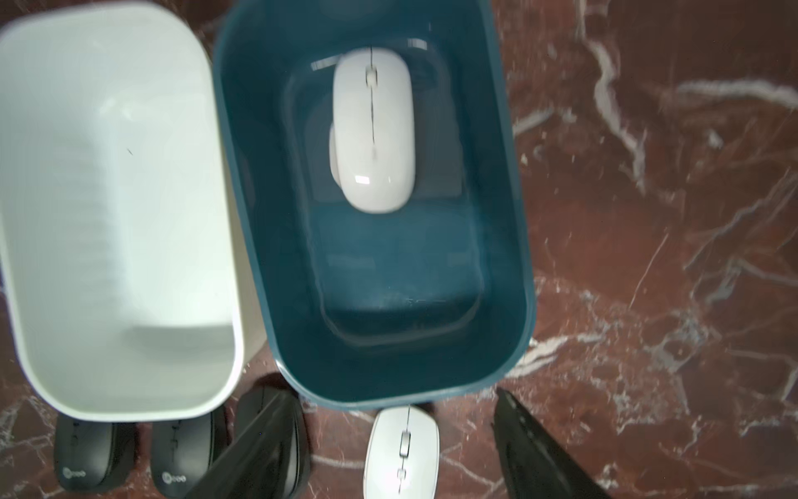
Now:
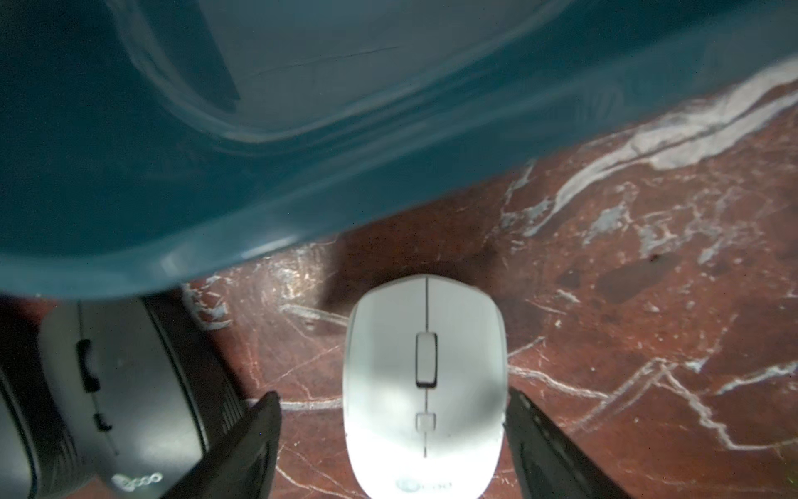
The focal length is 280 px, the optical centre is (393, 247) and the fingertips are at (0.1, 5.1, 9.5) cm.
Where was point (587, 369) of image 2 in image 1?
[482, 466]
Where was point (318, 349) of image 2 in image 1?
[354, 431]
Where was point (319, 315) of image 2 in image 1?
[359, 414]
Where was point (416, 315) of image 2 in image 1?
[403, 423]
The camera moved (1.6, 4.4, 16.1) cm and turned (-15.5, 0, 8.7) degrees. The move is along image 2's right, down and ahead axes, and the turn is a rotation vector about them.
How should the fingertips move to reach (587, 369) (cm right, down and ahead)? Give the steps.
Match in image 1: (482, 466)
Lens distortion: small
With the camera's turn undone = (482, 466) rotated by (15.5, 0, -8.7) degrees = (492, 351)
Parallax in x = 492 - 587 = -95 px
Pixels from centre = 492 - 393 = 99 px
Depth = (focal length · move right - pixels from centre · move ahead) / parallax = (280 · 1.6 - 99 · 16.1) / (-95) = (448 - 1593.9) / (-95) = -1145.9 / (-95) = 12.1 cm
Right of the camera ≈ 8.5 cm
Down from the camera ≈ 4.9 cm
From the fingertips = (right, down, depth) - fingertips = (8.5, 4.9, 12.1) - (0.1, 5.1, 9.5) = (8.4, -0.2, 2.6) cm
Between the fingers? no
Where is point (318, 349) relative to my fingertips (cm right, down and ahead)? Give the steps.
Match in image 1: (354, 431)
Lens distortion: small
With the camera's turn undone = (354, 431) rotated by (15.5, 0, -8.7) degrees = (378, 340)
Parallax in x = 378 - 318 = 60 px
Pixels from centre = 378 - 393 = -15 px
Depth = (focal length · move right - pixels from centre · move ahead) / parallax = (280 · 1.6 - (-15) · 16.1) / 60 = (448 - (-241.5)) / 60 = 689.5 / 60 = 11.5 cm
Right of the camera ≈ -3.1 cm
Down from the camera ≈ 3.9 cm
From the fingertips = (right, down, depth) - fingertips = (-3.1, 3.9, 11.5) - (0.1, 5.1, 9.5) = (-3.2, -1.2, 2.0) cm
Between the fingers? no
